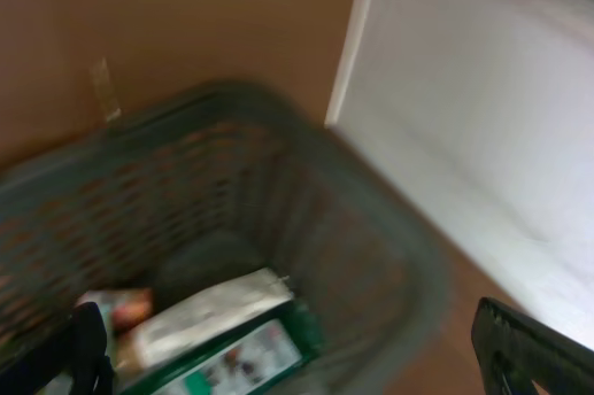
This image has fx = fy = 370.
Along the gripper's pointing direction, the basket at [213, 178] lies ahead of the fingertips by 344 millimeters.
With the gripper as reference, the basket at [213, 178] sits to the left.
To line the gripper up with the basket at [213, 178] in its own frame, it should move 97 millimeters left and 117 millimeters down.
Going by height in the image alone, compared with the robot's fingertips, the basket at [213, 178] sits higher.
